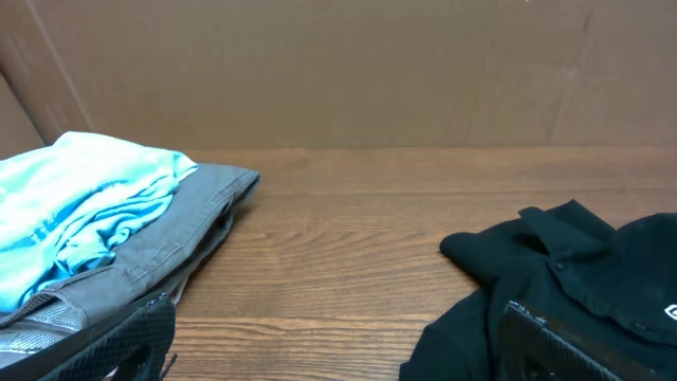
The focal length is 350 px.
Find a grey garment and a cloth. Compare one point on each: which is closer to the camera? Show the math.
Grey garment: at (161, 254), depth: about 28.3 cm
Cloth: at (588, 271), depth: about 31.8 cm
Comparison: 28.3 < 31.8
Closer to the camera: grey garment
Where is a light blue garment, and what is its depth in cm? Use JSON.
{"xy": [88, 188], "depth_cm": 30.7}
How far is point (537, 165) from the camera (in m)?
0.547
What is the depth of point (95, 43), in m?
0.530
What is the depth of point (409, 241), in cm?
38.8
